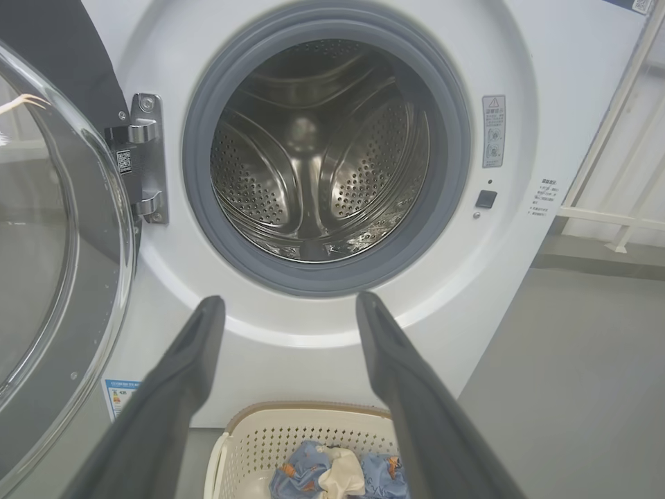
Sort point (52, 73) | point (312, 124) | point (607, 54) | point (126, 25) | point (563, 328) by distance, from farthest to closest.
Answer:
point (563, 328)
point (312, 124)
point (607, 54)
point (126, 25)
point (52, 73)

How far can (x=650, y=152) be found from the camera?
1354mm

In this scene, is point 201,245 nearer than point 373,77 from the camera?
Yes

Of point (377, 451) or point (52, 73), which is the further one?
point (377, 451)

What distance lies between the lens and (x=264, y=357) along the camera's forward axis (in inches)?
19.28

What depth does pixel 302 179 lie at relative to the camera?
73.8cm

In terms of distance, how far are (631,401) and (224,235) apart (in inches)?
39.41

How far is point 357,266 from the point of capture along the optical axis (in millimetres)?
488

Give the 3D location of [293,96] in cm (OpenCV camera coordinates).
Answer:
(-7.5, -29.5, 63.7)

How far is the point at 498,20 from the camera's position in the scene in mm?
340

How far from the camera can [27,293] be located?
0.239 m

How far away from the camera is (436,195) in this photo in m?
0.441

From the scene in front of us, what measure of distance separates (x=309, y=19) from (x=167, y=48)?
140 mm

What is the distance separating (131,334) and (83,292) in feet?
0.675

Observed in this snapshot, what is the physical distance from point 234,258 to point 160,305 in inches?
4.49

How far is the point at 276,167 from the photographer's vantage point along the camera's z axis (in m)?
0.722

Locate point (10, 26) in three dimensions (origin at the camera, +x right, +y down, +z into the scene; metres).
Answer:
(-0.194, -0.135, 0.172)
